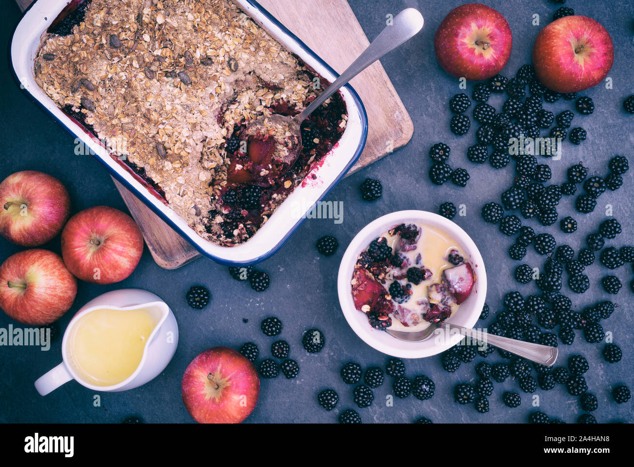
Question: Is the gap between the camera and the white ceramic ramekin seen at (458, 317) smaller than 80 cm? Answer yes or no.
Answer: Yes.

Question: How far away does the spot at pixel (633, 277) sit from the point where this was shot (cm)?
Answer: Approx. 58.7 cm.

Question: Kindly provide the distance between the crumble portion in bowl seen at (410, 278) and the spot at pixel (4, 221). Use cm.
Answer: Approx. 38.2 cm.

